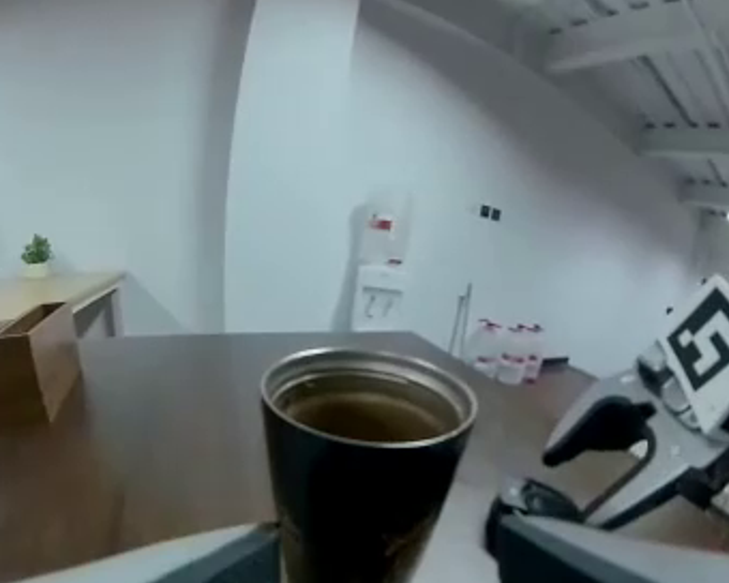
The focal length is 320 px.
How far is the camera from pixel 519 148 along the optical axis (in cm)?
235.5

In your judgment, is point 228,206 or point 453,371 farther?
point 228,206

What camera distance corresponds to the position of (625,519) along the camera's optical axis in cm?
14.8

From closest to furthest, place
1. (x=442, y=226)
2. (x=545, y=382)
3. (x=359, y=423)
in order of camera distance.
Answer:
(x=359, y=423), (x=442, y=226), (x=545, y=382)

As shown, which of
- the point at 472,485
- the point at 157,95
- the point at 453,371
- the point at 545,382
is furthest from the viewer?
the point at 545,382

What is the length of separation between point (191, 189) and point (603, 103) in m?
3.55

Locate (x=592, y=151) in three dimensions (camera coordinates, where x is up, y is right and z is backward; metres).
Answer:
(1.420, 2.100, -2.646)

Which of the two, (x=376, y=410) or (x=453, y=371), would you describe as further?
(x=453, y=371)

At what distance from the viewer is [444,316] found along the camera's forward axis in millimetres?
2407

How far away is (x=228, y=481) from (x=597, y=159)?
368.3 cm

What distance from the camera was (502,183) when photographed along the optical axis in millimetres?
2367

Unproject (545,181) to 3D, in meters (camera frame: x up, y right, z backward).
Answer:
(0.977, 1.488, -2.512)

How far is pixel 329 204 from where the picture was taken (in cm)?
173.3

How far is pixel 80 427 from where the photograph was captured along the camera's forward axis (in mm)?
290

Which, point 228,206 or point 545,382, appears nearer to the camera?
point 228,206

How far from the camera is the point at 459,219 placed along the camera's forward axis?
7.536ft

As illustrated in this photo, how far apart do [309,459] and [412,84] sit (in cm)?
236.1

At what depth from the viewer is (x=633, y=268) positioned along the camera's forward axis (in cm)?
324.7

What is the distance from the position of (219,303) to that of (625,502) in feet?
6.38

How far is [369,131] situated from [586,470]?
6.688 feet

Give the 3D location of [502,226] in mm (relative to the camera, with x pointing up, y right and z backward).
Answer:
(538, 1067, -2443)

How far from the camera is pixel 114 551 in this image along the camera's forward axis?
0.15 metres

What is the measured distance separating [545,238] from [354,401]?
299.6 cm
